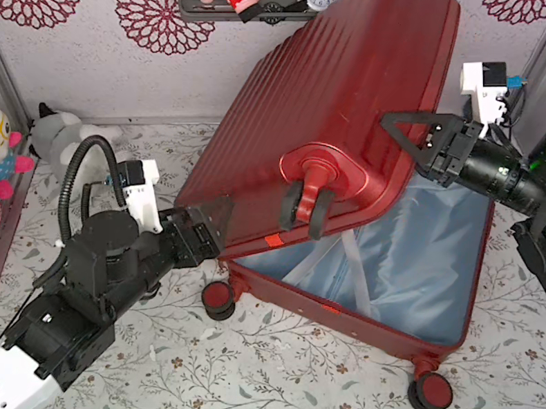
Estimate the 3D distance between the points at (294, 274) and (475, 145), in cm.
40.1
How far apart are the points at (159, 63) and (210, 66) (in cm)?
11.4
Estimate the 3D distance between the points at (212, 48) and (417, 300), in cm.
66.3
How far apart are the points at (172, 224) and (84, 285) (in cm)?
12.7
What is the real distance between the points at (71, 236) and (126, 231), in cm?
5.2
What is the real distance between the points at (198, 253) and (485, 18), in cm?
83.9
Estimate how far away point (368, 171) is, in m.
0.570
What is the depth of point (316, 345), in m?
0.896
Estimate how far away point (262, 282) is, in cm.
84.3
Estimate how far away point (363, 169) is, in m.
0.566
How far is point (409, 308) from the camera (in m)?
0.912
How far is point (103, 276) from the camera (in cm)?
51.0
